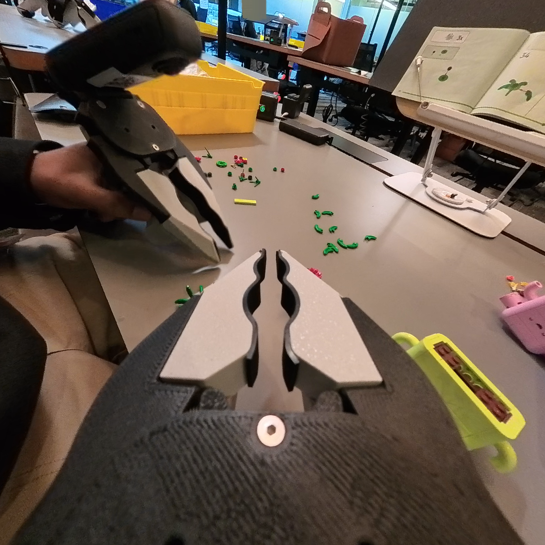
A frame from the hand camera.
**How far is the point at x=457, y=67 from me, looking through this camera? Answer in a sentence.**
In camera coordinates, the point at x=457, y=67 has a depth of 35.8 centimetres.

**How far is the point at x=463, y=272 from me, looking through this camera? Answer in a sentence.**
In camera coordinates, the point at x=463, y=272 has a depth of 31.2 centimetres.

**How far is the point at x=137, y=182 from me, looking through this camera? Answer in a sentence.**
In camera coordinates, the point at x=137, y=182 has a depth of 18.0 centimetres.

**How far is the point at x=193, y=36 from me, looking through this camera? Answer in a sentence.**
In camera coordinates, the point at x=193, y=36 has a depth of 15.0 centimetres.

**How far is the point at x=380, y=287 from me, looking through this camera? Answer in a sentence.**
In camera coordinates, the point at x=380, y=287 has a depth of 26.2 centimetres.

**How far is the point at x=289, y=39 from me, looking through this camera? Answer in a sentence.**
In camera coordinates, the point at x=289, y=39 has a depth of 361.9 centimetres.

